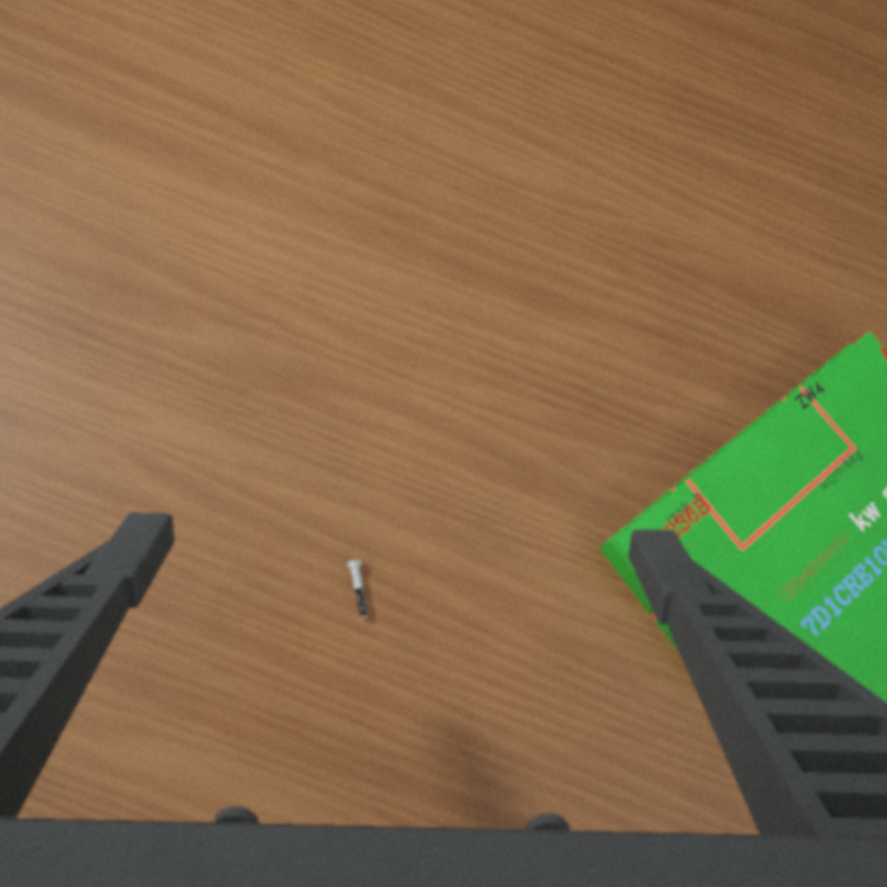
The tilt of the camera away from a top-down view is 21°.
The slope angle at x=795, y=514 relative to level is 0°.
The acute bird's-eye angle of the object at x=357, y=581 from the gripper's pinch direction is 76°.
